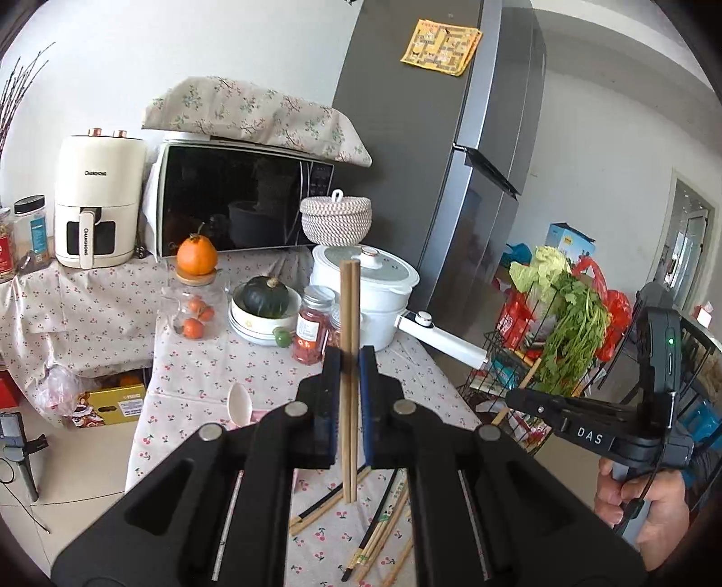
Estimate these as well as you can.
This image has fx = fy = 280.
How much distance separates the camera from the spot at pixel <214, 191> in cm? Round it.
about 52cm
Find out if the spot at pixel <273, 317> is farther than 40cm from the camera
yep
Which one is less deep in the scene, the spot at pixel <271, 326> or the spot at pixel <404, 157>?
the spot at pixel <271, 326>
